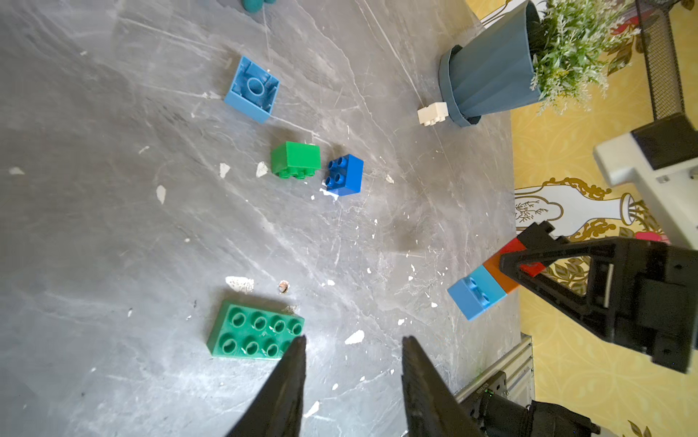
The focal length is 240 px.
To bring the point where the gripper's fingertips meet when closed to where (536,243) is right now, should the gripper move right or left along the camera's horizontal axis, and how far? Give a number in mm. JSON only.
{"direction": "right", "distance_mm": 168}

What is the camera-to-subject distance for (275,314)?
0.623ft

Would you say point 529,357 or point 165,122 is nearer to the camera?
point 165,122

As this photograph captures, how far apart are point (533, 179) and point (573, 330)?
363 millimetres

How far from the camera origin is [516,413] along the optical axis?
15.10 inches

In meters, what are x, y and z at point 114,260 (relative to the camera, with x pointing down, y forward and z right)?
(0.027, 0.147, -0.143)

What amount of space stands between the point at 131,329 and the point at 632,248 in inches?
12.81

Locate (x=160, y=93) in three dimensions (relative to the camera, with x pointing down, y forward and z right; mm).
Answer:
(-77, 167, -131)

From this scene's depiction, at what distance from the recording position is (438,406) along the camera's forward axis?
62 mm

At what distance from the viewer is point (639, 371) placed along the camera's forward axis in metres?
0.51

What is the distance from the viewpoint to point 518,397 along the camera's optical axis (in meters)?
0.56

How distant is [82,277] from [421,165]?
36.0 centimetres

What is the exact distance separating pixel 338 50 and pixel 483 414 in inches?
21.78

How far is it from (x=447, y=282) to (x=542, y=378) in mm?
508

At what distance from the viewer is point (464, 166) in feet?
1.51

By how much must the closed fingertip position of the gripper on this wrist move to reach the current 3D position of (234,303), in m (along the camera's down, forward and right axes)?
(0.016, 0.094, -0.090)

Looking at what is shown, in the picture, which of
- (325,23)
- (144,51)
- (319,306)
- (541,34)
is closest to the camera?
(144,51)

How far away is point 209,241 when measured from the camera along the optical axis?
0.18 m

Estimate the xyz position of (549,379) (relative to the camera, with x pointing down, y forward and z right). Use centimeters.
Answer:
(39.8, 61.7, 50.4)

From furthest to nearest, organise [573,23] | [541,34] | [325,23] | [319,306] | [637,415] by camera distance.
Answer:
[637,415], [541,34], [573,23], [325,23], [319,306]

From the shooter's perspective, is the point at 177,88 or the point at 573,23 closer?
the point at 177,88

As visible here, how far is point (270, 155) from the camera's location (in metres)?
0.22

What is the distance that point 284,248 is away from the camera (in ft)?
0.72

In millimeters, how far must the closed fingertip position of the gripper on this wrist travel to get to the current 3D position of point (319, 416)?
189

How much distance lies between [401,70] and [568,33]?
21.3cm

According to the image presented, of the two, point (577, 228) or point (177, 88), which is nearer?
point (177, 88)

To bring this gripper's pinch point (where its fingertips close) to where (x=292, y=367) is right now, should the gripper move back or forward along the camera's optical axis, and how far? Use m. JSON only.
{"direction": "back", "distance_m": 0.019}
